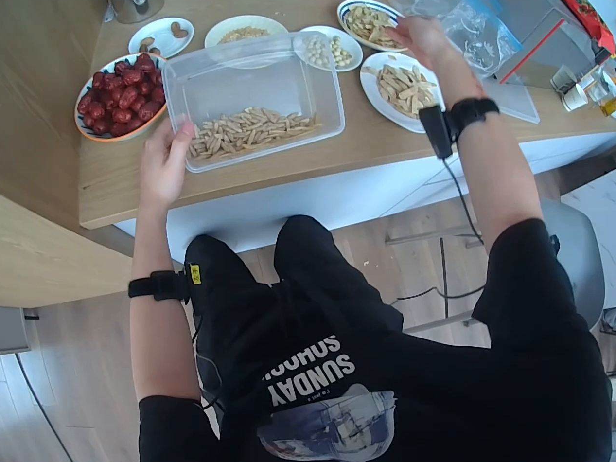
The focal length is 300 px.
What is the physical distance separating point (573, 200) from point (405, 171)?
1.710 m

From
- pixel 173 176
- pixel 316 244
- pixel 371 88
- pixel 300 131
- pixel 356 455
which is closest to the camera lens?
pixel 356 455

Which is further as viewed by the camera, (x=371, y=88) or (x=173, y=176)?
(x=371, y=88)

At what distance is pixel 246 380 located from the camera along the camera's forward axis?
39.2 centimetres

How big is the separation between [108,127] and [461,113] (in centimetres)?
48.5

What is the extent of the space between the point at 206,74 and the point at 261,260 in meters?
0.930

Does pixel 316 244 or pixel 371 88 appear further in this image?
pixel 316 244

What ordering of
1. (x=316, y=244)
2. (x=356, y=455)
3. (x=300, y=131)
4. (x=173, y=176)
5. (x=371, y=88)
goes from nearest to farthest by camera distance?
(x=356, y=455) → (x=173, y=176) → (x=300, y=131) → (x=371, y=88) → (x=316, y=244)

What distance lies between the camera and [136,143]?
0.393 m

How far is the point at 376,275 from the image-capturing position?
4.294 ft

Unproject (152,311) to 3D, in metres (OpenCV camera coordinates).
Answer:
(-0.180, 0.096, 0.307)

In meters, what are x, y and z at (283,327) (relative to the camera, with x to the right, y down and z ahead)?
(-0.037, 0.148, 0.444)

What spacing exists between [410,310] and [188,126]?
124.1cm

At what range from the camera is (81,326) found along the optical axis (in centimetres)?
103.1

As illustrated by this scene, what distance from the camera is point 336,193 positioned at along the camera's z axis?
0.828 metres

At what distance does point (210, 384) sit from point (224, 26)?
63.5 cm

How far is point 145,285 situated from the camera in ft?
1.042

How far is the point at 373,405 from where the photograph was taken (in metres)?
0.263

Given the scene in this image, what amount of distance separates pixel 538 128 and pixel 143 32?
1.055 meters

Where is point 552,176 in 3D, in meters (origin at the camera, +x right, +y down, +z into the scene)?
(1.900, -0.384, 1.720)

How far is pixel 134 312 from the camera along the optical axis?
0.998ft

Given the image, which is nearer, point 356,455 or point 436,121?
point 356,455

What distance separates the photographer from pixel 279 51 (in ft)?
1.506
